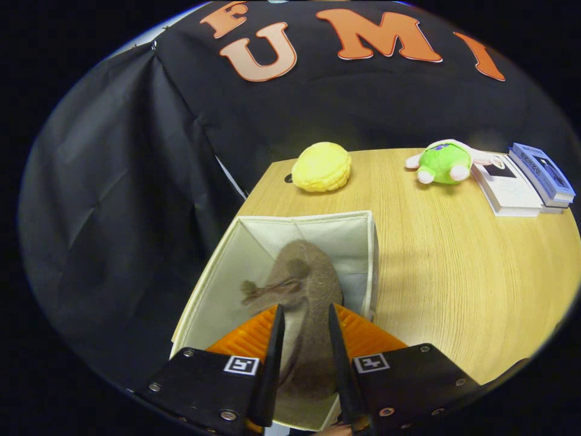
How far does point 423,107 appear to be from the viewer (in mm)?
451

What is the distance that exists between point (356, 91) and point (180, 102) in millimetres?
791

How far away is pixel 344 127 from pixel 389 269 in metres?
0.611

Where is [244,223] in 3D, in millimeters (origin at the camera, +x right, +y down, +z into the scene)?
(-71, 10, 297)

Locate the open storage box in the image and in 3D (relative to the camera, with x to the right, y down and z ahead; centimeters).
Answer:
[215, 284], at (-10.0, 9.9, 23.6)

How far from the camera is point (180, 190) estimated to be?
0.798 m

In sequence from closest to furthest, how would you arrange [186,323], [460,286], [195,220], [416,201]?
1. [186,323]
2. [460,286]
3. [416,201]
4. [195,220]

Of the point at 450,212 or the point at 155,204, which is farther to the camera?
the point at 155,204

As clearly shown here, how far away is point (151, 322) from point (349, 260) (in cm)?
82.5

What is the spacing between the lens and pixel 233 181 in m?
1.062

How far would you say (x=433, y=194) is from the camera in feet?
1.236

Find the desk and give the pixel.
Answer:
(456, 273)

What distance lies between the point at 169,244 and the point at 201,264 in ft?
0.643

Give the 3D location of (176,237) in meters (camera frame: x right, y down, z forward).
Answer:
(-0.497, 0.088, 0.758)

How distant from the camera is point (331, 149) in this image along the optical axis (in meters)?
0.491

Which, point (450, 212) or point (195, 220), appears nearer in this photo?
point (450, 212)

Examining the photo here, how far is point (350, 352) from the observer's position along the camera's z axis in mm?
70

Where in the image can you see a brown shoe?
(302,284)

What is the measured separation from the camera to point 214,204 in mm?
928

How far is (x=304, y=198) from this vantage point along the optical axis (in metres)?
0.544
